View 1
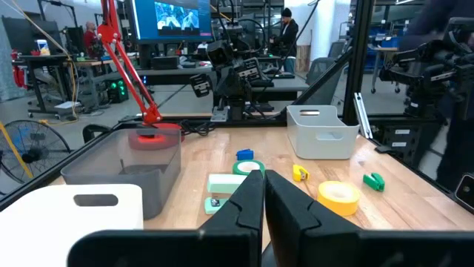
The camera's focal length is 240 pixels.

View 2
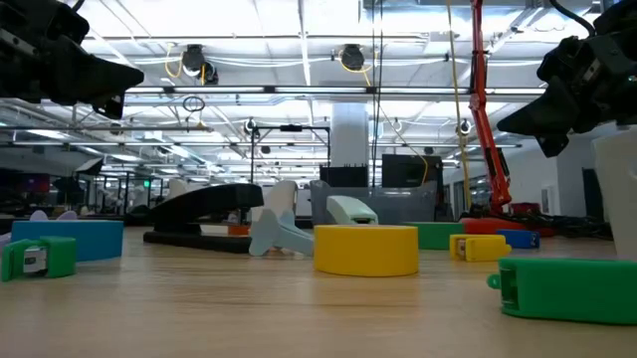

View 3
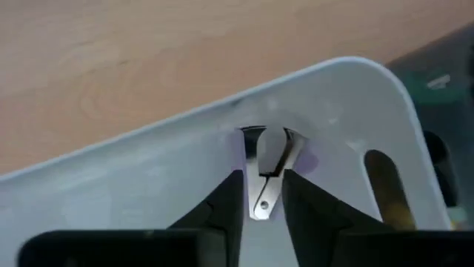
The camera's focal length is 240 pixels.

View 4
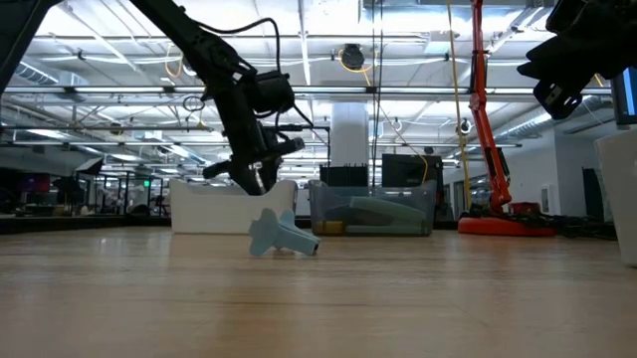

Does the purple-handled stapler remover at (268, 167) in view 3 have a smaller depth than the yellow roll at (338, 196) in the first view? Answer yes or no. Yes.
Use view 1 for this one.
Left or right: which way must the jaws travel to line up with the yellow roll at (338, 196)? Right.
